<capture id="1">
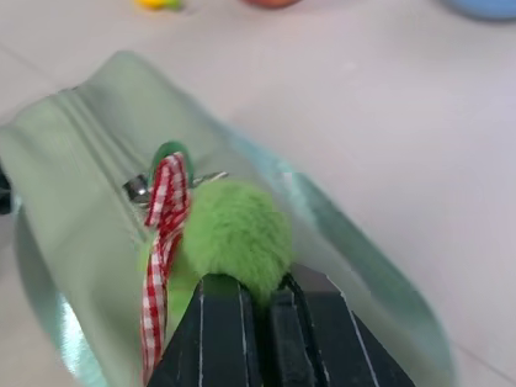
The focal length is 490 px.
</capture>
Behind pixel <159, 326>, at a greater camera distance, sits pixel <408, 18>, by 0.363 metres.
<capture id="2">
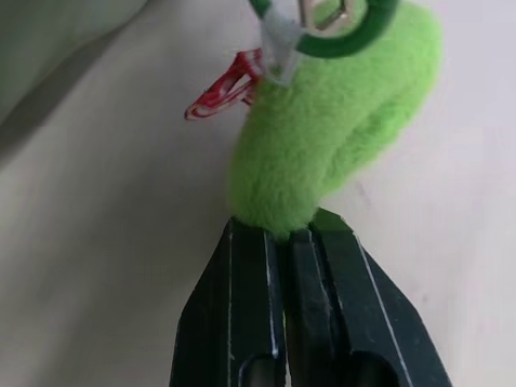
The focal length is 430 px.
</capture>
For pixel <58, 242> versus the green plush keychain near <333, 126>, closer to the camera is the green plush keychain near <333, 126>.
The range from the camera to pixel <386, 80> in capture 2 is 0.074 metres.
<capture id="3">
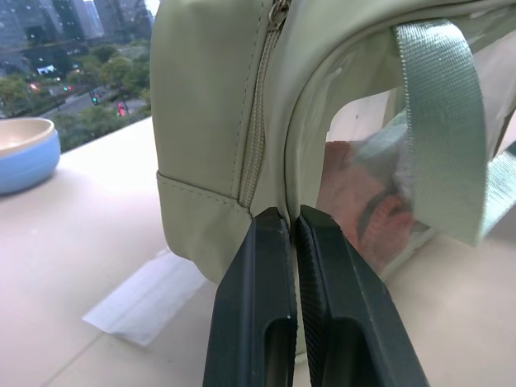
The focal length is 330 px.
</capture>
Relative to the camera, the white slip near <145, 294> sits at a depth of 0.226 metres.
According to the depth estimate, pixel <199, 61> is 0.122 metres from the camera.
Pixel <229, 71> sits 0.116 metres from the camera.
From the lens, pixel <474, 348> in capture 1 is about 0.266 metres away.
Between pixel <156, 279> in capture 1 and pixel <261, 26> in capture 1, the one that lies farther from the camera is pixel <261, 26> in capture 1.
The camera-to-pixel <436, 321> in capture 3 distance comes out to 0.166 metres.
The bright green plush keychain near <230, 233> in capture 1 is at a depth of 0.089 metres.
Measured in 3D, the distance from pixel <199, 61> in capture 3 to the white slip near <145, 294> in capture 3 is 0.170 metres.
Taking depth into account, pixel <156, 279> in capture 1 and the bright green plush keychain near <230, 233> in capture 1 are 0.024 metres apart.
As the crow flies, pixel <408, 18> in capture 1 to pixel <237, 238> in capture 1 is 0.435 metres.
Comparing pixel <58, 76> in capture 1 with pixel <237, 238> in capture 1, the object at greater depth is pixel <58, 76> in capture 1.
